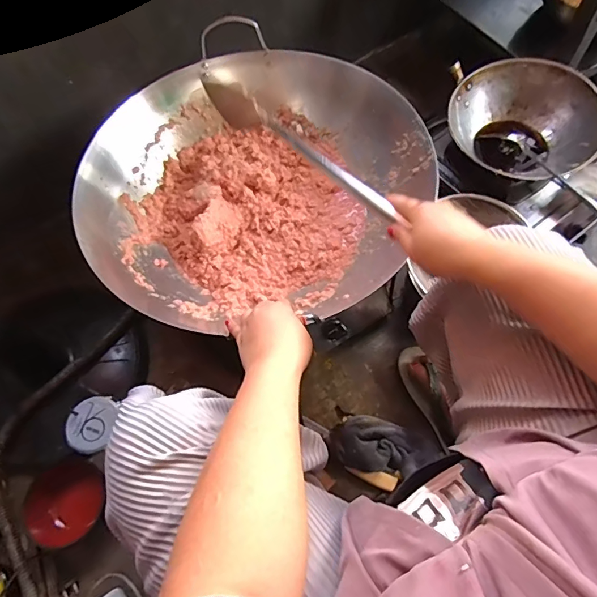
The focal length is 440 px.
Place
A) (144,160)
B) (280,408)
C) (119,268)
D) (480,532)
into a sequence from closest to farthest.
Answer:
(480,532)
(280,408)
(119,268)
(144,160)

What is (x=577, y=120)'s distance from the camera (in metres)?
0.874

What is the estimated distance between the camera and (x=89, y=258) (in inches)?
26.64

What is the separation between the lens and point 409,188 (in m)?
0.753

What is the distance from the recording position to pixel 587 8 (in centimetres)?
88.4

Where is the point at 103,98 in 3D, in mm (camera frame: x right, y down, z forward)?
(-416, -426, 934)

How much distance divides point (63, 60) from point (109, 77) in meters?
0.088

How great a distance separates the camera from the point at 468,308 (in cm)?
49.5

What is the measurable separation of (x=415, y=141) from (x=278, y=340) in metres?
0.496

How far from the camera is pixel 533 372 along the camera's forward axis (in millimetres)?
421

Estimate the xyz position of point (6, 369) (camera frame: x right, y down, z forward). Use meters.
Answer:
(-0.538, 0.131, 0.809)

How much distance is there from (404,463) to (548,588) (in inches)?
24.99

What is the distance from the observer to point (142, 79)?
94.8 centimetres

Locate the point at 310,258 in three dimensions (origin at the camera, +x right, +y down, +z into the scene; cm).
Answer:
(2.1, -7.2, 78.3)

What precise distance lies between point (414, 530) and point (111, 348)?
0.759 meters

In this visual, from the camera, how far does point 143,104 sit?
32.39 inches

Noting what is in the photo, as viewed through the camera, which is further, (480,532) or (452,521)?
(452,521)

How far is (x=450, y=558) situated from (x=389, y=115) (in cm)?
72.7

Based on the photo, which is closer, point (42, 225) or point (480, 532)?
point (480, 532)

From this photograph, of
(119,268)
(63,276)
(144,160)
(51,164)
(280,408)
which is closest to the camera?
(280,408)

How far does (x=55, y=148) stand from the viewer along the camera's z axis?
94.1 cm

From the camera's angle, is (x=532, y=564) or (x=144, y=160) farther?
(x=144, y=160)

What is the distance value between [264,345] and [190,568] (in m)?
0.204
